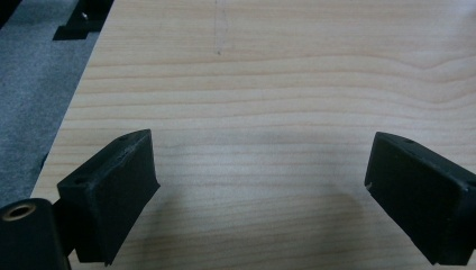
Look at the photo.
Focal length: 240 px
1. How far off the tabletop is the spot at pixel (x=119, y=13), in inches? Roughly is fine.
It's 0 inches up.
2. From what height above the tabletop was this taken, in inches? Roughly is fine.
It's 4 inches up.
